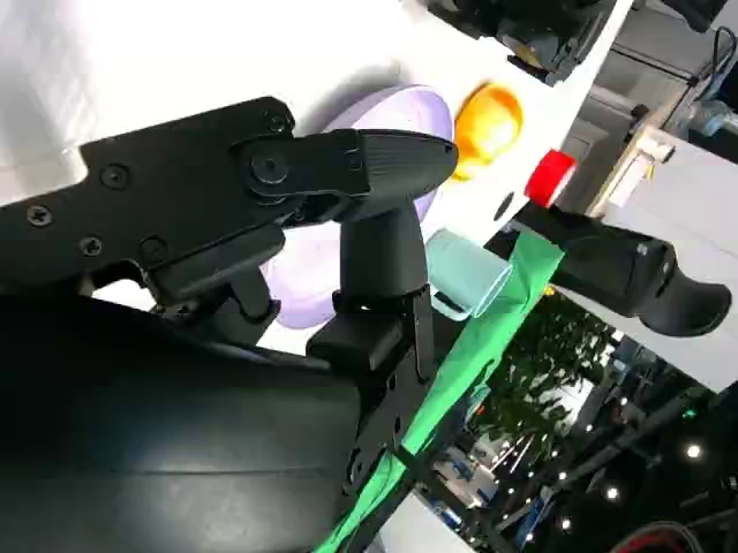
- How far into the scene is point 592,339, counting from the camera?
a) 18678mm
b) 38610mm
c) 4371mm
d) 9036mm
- c
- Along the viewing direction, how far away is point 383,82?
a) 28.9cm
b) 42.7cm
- a
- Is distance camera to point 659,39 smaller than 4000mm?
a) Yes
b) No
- a
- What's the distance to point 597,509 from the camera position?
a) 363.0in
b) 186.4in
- b
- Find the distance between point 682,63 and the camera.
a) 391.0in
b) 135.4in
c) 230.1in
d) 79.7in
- d
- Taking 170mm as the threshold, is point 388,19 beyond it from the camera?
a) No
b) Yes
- b
